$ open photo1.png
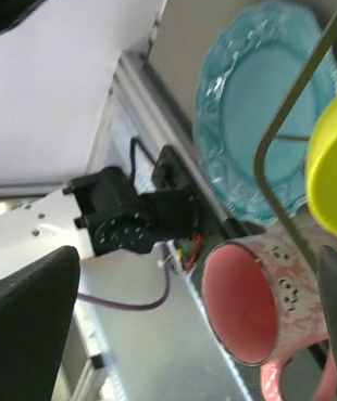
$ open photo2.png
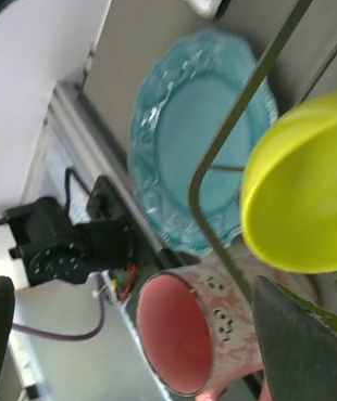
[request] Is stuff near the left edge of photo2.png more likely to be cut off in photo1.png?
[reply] no
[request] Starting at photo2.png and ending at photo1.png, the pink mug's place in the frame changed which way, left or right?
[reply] right
